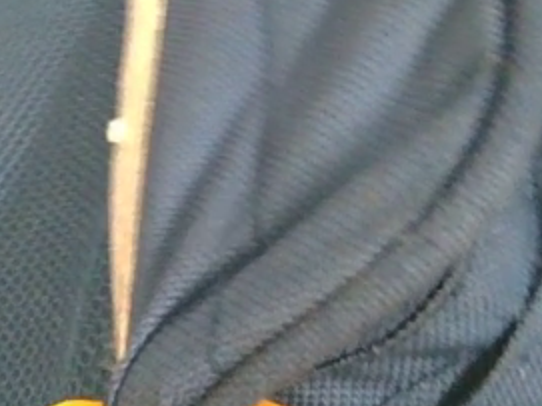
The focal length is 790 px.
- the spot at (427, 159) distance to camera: 88mm
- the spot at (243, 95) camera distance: 93mm
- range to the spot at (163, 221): 83mm
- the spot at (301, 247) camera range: 82mm
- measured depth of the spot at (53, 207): 122mm
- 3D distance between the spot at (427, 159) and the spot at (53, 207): 62mm
